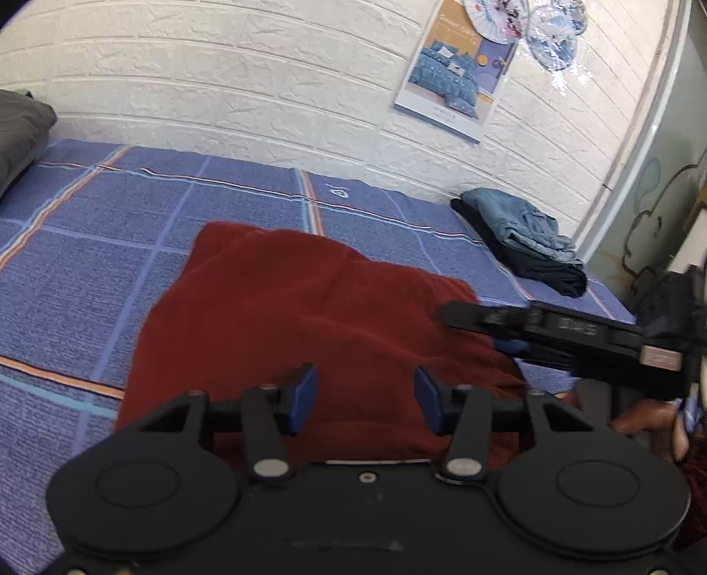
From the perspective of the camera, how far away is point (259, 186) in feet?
1.387

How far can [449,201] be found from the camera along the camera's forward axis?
744 millimetres

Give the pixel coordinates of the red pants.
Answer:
(305, 327)

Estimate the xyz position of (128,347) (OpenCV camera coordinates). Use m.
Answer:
(-0.142, 0.032, 0.166)

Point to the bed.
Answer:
(111, 248)

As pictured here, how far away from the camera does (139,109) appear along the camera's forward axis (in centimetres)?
43.7

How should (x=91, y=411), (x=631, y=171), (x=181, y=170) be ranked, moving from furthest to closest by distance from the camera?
(x=631, y=171), (x=181, y=170), (x=91, y=411)

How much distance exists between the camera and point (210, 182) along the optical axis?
37.9cm

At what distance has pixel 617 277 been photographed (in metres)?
1.133

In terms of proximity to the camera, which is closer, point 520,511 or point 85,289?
point 520,511

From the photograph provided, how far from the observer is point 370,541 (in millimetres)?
43

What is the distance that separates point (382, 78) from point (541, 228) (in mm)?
436

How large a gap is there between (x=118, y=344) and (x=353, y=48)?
0.581 metres

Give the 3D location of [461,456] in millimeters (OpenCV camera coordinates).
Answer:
(22, 35, 64)

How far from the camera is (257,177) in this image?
444mm

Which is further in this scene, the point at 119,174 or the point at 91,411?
the point at 119,174

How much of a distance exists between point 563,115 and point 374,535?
92.9 centimetres

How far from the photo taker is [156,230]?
26.4cm

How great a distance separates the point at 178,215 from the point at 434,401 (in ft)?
1.011
